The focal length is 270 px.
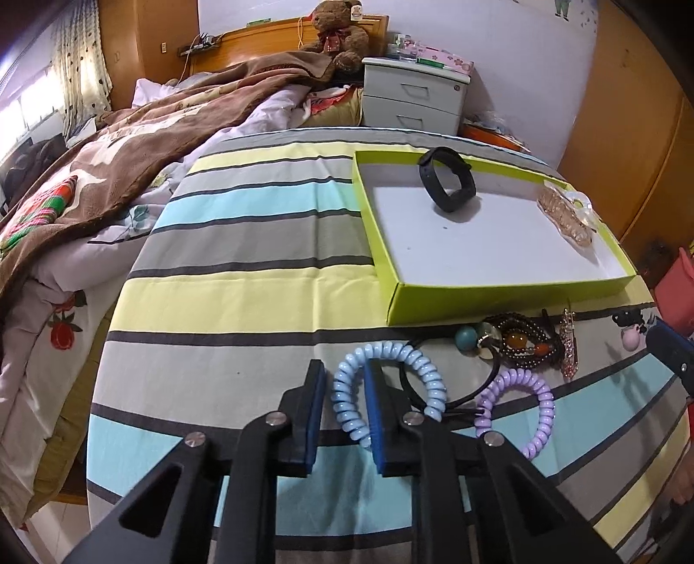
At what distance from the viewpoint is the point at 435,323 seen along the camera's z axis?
145 mm

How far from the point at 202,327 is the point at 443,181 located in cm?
23.7

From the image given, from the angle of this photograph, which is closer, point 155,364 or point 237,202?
point 155,364

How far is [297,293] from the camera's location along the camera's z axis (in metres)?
0.155

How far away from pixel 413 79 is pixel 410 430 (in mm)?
1075

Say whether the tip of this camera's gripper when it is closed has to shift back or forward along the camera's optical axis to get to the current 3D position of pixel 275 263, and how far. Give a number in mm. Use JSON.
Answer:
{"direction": "forward", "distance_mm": 38}

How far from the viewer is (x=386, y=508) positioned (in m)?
0.090

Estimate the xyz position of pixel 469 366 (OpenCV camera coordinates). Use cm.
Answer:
(6.9, 3.8, 13.2)

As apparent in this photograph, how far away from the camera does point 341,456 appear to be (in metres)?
0.105

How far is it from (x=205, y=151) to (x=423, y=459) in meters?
0.396

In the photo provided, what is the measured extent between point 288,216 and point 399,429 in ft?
0.564

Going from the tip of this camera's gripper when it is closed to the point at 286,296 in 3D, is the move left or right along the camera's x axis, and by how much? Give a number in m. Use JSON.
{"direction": "left", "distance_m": 0.033}

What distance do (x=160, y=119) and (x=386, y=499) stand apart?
1.249 metres

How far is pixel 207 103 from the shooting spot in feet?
2.279

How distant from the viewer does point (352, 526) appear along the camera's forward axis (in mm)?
85

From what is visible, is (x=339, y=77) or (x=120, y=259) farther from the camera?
(x=339, y=77)

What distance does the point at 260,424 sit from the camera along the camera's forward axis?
73 millimetres

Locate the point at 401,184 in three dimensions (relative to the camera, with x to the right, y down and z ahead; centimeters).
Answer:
(5.4, -10.6, 22.7)

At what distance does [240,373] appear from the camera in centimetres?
12.6

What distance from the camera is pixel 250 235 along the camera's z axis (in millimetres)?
184

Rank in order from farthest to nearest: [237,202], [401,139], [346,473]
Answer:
[401,139], [237,202], [346,473]

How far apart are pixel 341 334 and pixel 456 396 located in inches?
2.73

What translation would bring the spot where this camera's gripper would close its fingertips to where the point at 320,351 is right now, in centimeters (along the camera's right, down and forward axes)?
(-1.1, -0.8, 0.4)

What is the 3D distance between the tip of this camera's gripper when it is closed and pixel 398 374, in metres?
0.028

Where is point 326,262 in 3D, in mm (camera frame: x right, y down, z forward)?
(-11, -23, 169)

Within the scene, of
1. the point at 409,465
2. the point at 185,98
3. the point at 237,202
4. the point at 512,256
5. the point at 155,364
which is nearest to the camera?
the point at 409,465

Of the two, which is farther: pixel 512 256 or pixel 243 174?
pixel 243 174
